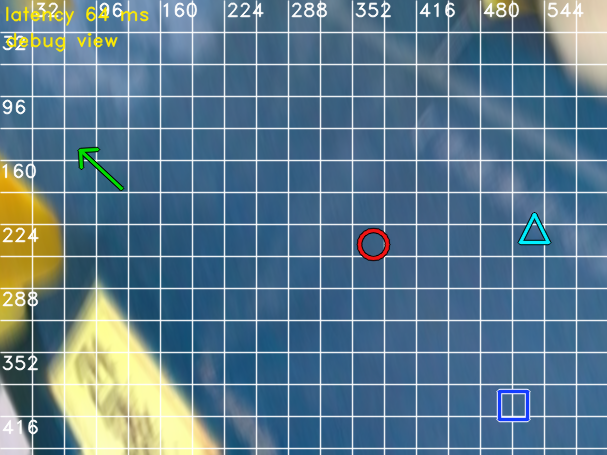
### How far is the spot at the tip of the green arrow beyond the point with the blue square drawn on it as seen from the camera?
44 millimeters

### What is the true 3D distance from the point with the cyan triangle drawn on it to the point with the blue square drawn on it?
28 millimeters

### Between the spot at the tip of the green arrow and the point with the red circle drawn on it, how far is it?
79 millimeters

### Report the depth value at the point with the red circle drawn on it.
102 millimeters

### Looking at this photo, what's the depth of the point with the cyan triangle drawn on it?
90 millimeters

